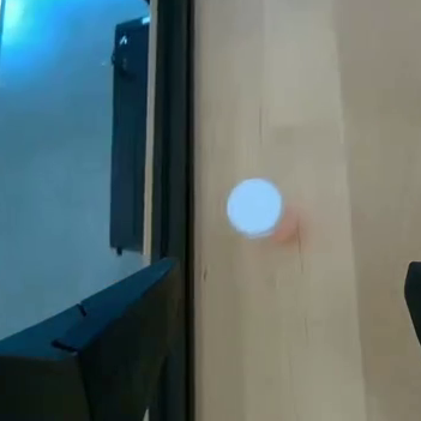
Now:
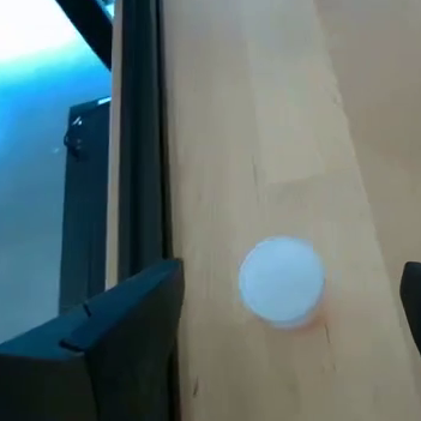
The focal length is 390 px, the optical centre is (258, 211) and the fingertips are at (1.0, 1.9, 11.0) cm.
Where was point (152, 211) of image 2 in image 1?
[179, 145]
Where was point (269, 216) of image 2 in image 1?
[267, 154]
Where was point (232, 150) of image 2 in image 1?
[244, 94]
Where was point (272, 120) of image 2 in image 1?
[278, 70]
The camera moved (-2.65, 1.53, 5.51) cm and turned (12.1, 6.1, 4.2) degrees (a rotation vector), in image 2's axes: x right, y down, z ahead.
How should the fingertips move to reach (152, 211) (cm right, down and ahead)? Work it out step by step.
In image 1: (179, 145)
Lens distortion: small
Without the rotation = (179, 145) rotated by (-12.1, -6.1, -4.2) degrees = (134, 235)
Disparity in y = 235 - 211 = 24 px
Pixels from centre = 235 - 211 = 24 px
Depth = (focal length · move down - pixels from centre · move ahead) / disparity = (390 · 1.53 - 24 · 5.51) / 24 = (596.7 - 132.24) / 24 = 464.46 / 24 = 19.4 cm
Right of the camera = (x - centre x) · depth / focal length = (152 - 258) · 19.4 / 390 = -5.3 cm
Down from the camera = (y - centre y) · depth / focal length = (211 - 211) · 19.4 / 390 = 0.0 cm
From the fingertips = (right, down, depth) - fingertips = (-5.3, 0.0, 19.4) - (1.0, 1.9, 11.0) = (-6.3, -1.9, 8.4) cm
Between the fingers? no
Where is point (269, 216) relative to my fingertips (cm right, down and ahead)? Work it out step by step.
In image 1: (267, 154)
Lens distortion: small
Without the rotation = (267, 154) rotated by (-12.1, -6.1, -4.2) degrees = (224, 238)
Disparity in x = 224 - 269 = -45 px
Pixels from centre = 224 - 258 = -34 px
Depth = (focal length · move right - pixels from centre · move ahead) / disparity = (390 · (-2.65) - (-34) · 5.51) / (-45) = (-1033.5 - (-187.34)) / (-45) = -846.16 / (-45) = 18.8 cm
Right of the camera = (x - centre x) · depth / focal length = (269 - 258) · 18.8 / 390 = 0.5 cm
Down from the camera = (y - centre y) · depth / focal length = (216 - 211) · 18.8 / 390 = 0.2 cm
From the fingertips = (right, down, depth) - fingertips = (0.5, 0.2, 18.8) - (1.0, 1.9, 11.0) = (-0.5, -1.7, 7.8) cm
Between the fingers? no
